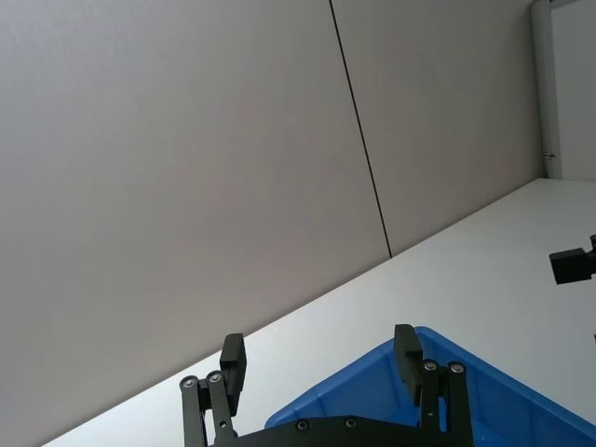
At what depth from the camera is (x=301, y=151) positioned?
544 mm

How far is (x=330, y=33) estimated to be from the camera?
53.6 centimetres

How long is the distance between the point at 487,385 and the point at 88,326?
43.7 cm

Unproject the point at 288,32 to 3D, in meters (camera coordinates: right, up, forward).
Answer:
(-0.016, 0.260, 0.510)

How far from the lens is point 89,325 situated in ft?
1.47

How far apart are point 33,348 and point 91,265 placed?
0.12 m

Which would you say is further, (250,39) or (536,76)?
(536,76)

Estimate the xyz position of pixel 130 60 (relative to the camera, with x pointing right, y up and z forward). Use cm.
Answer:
(-20.1, 18.8, 43.4)

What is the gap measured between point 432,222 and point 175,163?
462 millimetres

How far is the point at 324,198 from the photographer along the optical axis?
22.53 inches

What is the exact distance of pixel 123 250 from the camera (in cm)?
44.9

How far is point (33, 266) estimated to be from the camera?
41.2cm

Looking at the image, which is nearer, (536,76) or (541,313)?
(541,313)

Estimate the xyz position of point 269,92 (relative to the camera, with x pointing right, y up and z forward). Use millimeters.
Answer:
(-42, 175, 511)

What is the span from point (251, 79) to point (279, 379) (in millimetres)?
387

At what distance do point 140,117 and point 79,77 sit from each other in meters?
0.07

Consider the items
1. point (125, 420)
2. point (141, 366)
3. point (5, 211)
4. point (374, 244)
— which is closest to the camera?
point (5, 211)

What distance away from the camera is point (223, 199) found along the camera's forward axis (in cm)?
50.3

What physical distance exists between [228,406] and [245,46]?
0.46m

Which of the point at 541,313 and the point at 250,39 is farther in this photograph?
the point at 250,39

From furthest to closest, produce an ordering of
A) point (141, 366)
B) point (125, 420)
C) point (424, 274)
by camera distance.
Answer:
point (424, 274) > point (141, 366) > point (125, 420)

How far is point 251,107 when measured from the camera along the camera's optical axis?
0.50 m

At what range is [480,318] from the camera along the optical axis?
0.44m
